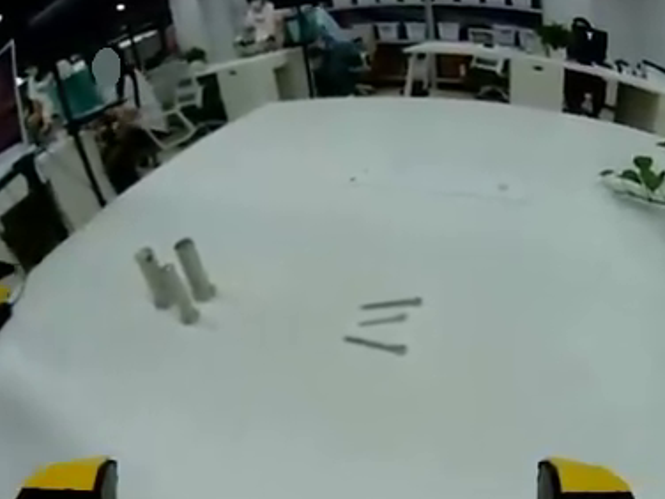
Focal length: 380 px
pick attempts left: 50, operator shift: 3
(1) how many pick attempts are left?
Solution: there are 50 pick attempts left.
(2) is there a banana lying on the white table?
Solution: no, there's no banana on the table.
(3) Which lies at a shorter distance from the camera: the cotter pins at pixel x=395, y=319 or the spot at x=542, y=252?
Solution: cotter pins at pixel x=395, y=319
(4) Please report the distance between the lens and the metal pins at pixel x=174, y=276. Give it in centimetres. Just the number.
Solution: 31.6
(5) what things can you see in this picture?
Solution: there's a big white table with some grey cylinders, thin metal pins and a plant on it, plus desks, shelves, chairs and people in the background.
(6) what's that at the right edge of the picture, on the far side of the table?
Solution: it's a green leafy plant in a light-coloured holder.
